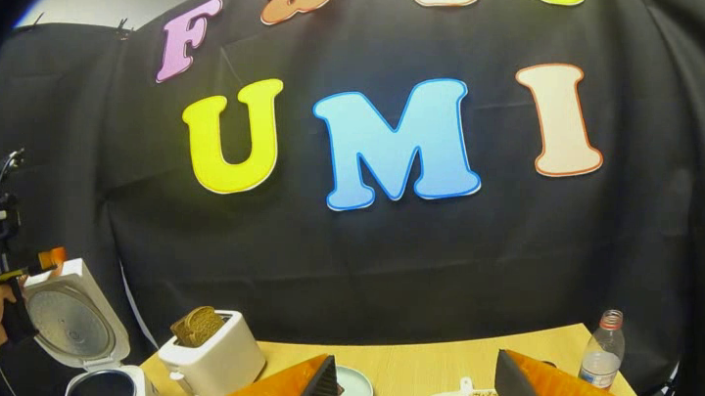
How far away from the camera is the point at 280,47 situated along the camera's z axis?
70.9 cm

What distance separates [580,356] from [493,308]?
24.1 cm

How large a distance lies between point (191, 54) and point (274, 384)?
3.248 ft

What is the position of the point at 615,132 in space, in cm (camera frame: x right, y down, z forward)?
(56.7, -18.7, 49.9)

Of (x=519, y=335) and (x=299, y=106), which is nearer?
(x=519, y=335)

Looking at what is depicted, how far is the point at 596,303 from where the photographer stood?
52.6 centimetres

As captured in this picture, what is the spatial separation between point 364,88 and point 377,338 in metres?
0.664

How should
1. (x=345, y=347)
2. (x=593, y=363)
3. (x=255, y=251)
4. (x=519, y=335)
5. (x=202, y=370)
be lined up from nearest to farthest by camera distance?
(x=593, y=363) < (x=202, y=370) < (x=519, y=335) < (x=345, y=347) < (x=255, y=251)

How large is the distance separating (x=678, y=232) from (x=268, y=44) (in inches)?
44.06

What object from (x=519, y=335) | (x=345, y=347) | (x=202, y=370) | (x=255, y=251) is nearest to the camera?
(x=202, y=370)

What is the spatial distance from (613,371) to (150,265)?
3.740ft

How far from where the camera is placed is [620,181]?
50.1cm

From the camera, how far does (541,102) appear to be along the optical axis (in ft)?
1.831

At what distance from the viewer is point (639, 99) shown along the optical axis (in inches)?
18.03

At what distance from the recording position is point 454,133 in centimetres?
61.7

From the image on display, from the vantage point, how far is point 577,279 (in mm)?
542

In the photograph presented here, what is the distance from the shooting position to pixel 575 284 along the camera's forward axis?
544 mm

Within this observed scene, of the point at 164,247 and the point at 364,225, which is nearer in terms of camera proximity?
the point at 364,225

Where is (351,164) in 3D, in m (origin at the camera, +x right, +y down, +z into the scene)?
(-0.004, -0.082, 0.676)

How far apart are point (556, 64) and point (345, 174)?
0.571 metres

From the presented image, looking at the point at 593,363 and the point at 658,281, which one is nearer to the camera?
the point at 593,363

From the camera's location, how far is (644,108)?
17.79 inches

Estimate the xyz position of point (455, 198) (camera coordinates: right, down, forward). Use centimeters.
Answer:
(21.2, -0.2, 62.1)
